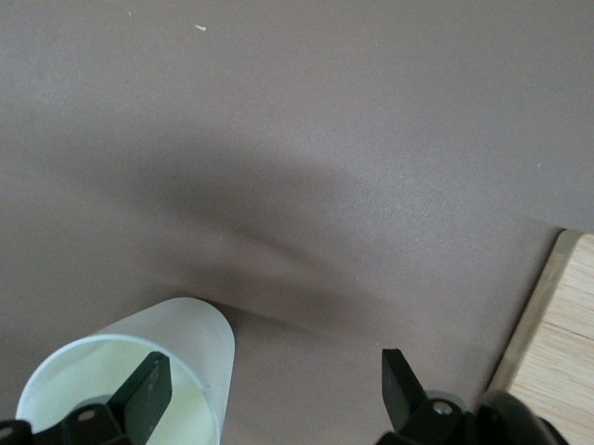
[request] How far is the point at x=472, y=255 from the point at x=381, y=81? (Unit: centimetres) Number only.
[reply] 10.9
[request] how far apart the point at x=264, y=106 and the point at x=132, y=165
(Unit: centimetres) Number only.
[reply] 8.2
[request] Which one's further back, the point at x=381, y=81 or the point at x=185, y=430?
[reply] point at x=381, y=81
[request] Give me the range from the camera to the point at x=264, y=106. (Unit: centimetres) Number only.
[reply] 19.7
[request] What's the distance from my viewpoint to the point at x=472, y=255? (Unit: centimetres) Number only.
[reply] 20.2
